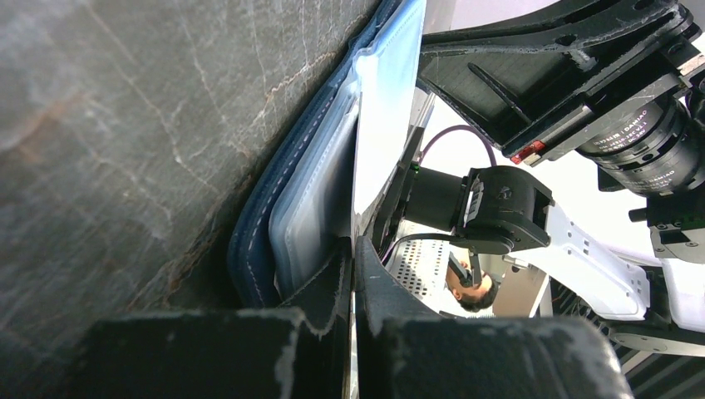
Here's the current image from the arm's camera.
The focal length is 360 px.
[INFO] estimated 3D distance, the point at (367, 296) to the point at (514, 27) (centimeters): 17.7
[INFO] the point at (367, 296) distance to camera (centimeters): 8.6
[INFO] the point at (528, 217) depth estimate (centimeters): 34.4
[INFO] lens-to-point at (636, 134) distance (centimeters): 20.5
[INFO] estimated depth of the point at (674, 27) (centimeters): 16.2
[INFO] sensor-to-point at (189, 188) distance (centimeters): 6.2
